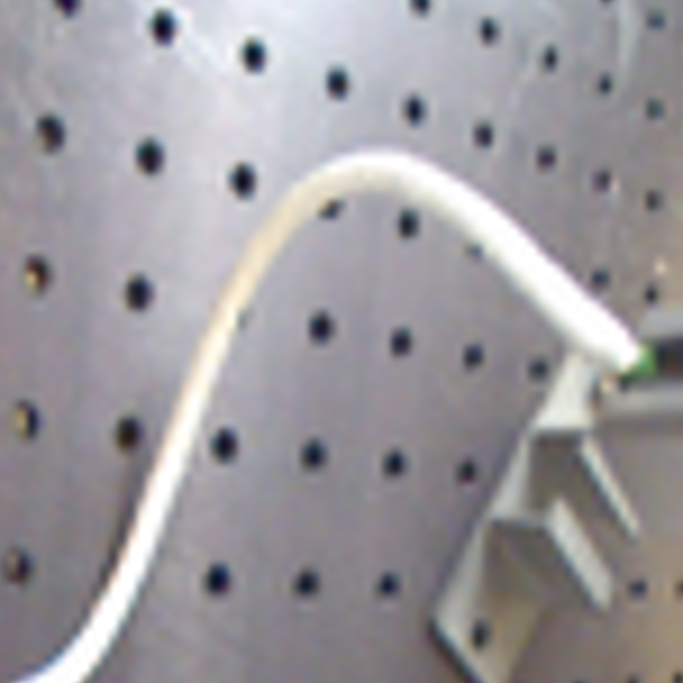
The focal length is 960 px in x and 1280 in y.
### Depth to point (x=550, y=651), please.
11.1 in

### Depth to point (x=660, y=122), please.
12.5 in

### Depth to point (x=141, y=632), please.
8.6 in

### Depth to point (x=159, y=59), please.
9.0 in

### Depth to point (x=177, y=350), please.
9.0 in

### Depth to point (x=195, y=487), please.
9.0 in

